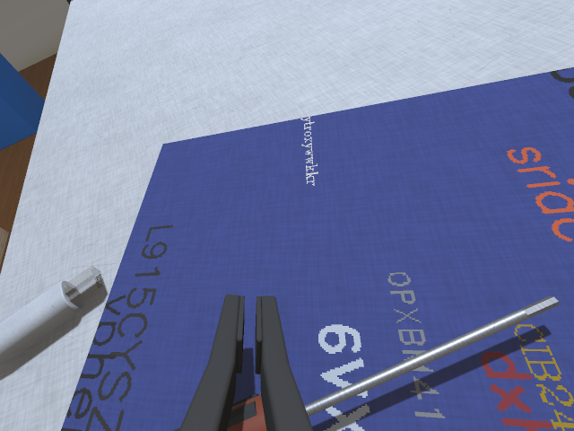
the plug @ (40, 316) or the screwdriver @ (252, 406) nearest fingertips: The screwdriver
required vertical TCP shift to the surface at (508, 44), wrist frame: Up 9.7 centimeters
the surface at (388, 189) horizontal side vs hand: Right
